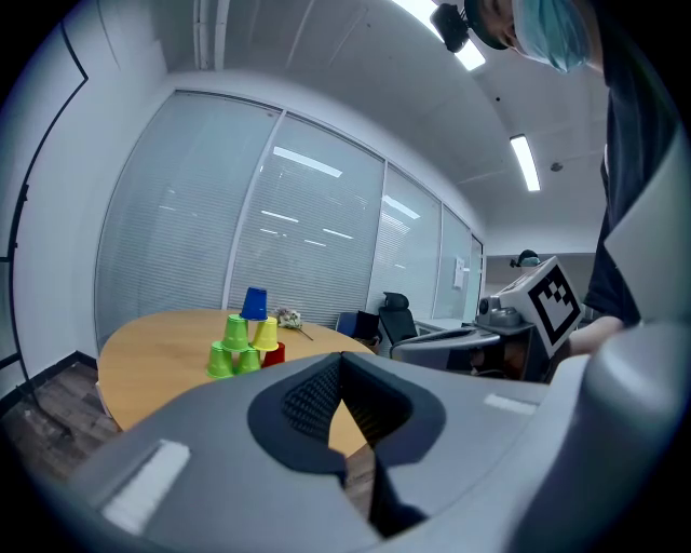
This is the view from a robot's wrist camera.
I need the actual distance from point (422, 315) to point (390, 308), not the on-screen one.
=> 0.8m
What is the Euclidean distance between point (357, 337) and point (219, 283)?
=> 1.1m
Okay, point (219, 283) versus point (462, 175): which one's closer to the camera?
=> point (219, 283)
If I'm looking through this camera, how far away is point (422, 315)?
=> 1.8m
